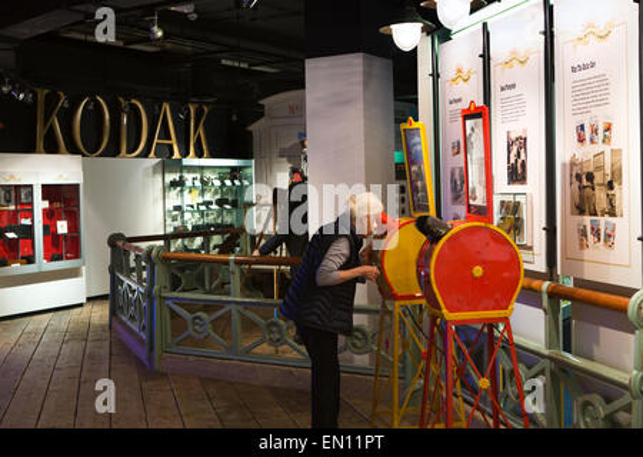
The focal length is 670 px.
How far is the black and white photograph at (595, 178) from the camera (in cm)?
371.5
